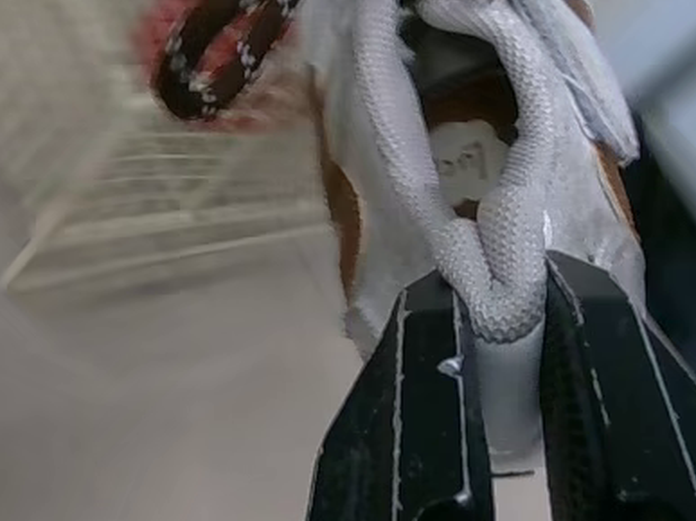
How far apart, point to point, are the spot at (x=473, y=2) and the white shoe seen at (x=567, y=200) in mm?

~34 mm

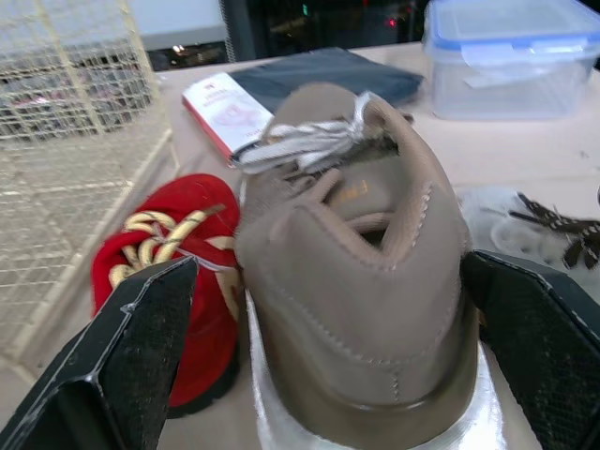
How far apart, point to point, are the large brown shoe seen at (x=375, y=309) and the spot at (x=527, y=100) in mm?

~315 mm

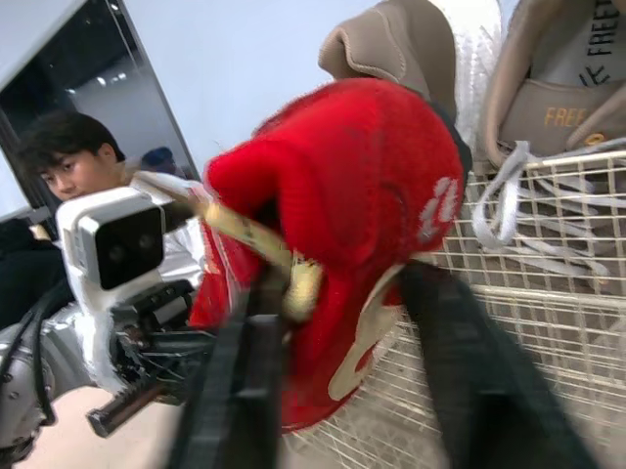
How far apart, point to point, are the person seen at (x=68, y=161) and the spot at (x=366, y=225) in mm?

~966 mm

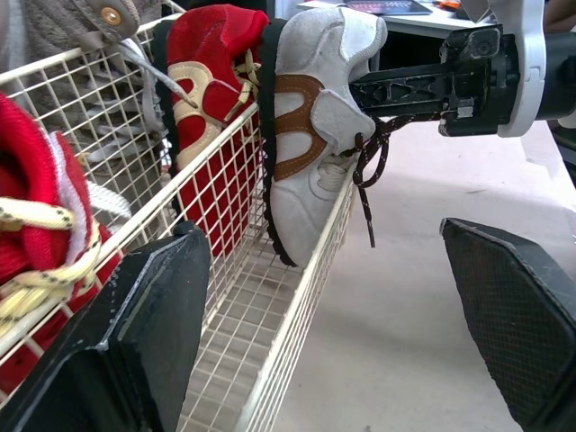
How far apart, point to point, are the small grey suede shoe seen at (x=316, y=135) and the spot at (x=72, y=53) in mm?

~131 mm

